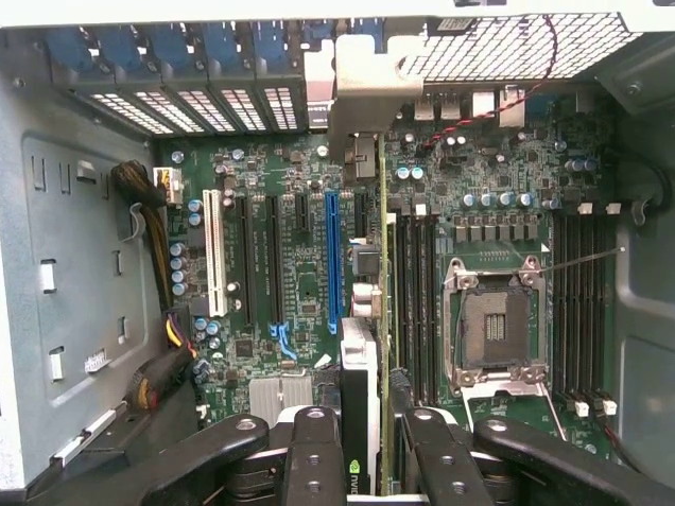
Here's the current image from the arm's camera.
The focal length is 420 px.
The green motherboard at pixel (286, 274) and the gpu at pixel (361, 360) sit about 17.3 centimeters from each other.
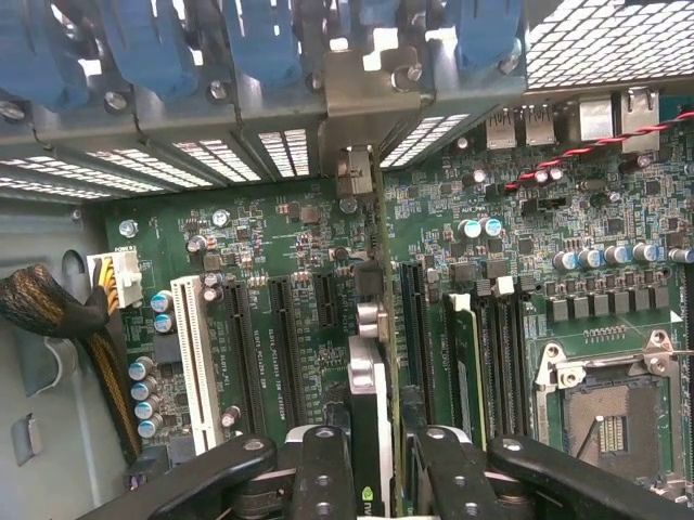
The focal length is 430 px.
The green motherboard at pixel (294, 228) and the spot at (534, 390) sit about 14.3 centimeters from each other.
